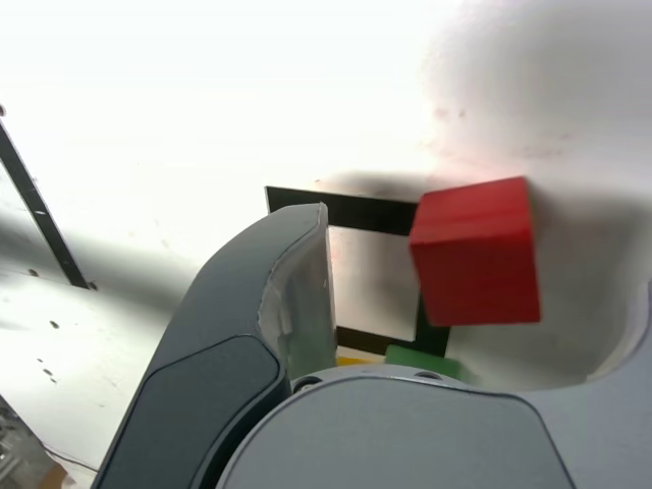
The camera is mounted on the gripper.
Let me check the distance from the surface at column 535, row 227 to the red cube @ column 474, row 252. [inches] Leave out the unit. 1.8
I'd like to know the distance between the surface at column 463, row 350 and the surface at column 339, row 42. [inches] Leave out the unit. 6.5
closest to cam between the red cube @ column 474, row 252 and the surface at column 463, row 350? red cube @ column 474, row 252
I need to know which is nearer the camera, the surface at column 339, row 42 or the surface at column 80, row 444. surface at column 339, row 42
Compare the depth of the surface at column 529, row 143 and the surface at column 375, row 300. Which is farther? surface at column 375, row 300
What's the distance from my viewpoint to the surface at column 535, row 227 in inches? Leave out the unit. 6.4
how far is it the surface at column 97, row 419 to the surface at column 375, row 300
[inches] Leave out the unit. 17.3
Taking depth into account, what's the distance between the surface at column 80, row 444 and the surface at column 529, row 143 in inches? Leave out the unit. 26.5
